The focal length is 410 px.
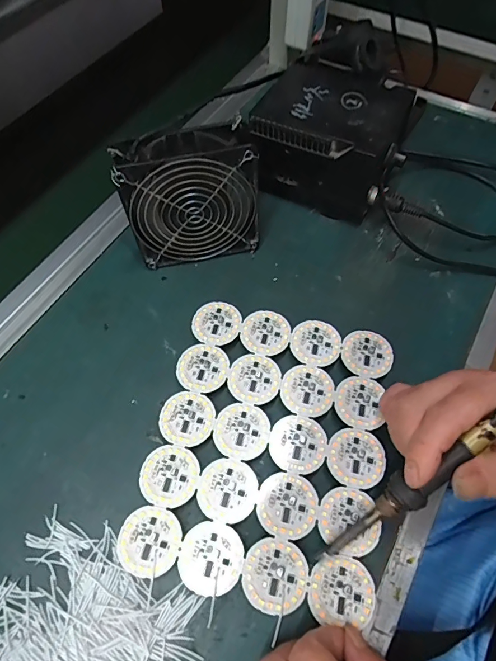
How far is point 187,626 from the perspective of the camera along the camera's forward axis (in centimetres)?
27.7

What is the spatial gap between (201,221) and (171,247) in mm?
43

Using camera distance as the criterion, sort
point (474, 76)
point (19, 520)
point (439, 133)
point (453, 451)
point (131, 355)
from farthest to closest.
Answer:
1. point (474, 76)
2. point (439, 133)
3. point (131, 355)
4. point (19, 520)
5. point (453, 451)

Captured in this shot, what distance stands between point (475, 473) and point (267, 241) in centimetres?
29.2

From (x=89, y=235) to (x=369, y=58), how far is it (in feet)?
1.284

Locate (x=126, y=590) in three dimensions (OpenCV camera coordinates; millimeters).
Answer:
(-85, 182, 284)

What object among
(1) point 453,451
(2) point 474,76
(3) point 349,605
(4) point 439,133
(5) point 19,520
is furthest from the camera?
(2) point 474,76

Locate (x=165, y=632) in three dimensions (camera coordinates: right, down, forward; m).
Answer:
(-0.056, 0.203, 0.274)

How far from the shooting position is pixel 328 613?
0.266 meters

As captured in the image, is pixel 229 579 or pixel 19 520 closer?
pixel 229 579

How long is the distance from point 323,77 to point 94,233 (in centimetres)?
29.2

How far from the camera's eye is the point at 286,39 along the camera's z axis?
0.552 meters

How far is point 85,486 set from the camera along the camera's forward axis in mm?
323

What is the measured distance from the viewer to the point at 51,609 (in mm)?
281

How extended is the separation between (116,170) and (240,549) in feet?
0.980

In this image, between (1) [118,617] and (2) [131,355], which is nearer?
(1) [118,617]

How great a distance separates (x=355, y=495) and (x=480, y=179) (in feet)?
1.304

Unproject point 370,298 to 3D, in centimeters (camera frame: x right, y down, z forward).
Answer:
(12.1, -3.1, 40.2)

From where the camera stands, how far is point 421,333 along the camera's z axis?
387 millimetres

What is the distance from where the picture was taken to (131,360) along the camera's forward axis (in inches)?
14.70

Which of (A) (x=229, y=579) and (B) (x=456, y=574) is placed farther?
(B) (x=456, y=574)

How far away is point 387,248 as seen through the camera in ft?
1.417

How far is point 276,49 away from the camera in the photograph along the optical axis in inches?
22.66
